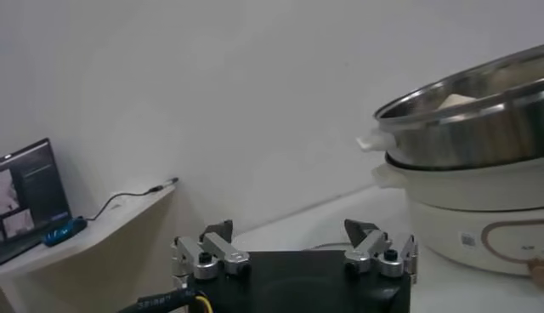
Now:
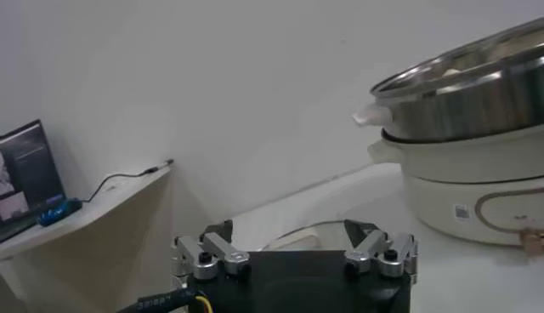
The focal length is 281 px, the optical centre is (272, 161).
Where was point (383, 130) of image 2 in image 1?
[387, 154]
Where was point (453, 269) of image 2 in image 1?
[461, 298]
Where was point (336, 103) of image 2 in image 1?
[339, 123]
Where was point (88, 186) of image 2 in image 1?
[94, 205]
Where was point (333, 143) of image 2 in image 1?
[337, 162]
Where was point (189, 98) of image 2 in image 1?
[195, 117]
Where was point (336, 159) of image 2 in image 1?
[340, 178]
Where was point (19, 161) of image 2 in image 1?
[27, 178]
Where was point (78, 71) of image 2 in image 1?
[87, 91]
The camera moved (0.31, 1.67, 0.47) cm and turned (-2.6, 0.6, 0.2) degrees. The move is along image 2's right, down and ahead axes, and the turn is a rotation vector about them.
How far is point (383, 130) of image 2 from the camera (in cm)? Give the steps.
Same point in image 1: (387, 154)
Lens distortion: small
With the camera's turn undone = (387, 154) rotated by (2.6, -0.6, -0.2) degrees = (384, 141)
Parallax in y = 141 - 130 = 11 px
Pixels from centre = 141 - 161 = -20 px
Depth = (focal length * move down - pixels from centre * move ahead) / parallax = (281 * 1.67 - (-20) * 0.47) / 11 = (469.27 - (-9.4)) / 11 = 478.67 / 11 = 43.5 cm
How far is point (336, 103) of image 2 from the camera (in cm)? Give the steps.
Same point in image 1: (339, 123)
Lens distortion: small
With the camera's turn undone = (339, 123) rotated by (2.6, -0.6, -0.2) degrees = (336, 110)
Parallax in y = 110 - 103 = 7 px, too small to triangulate
Depth by eye: about 72.4 cm
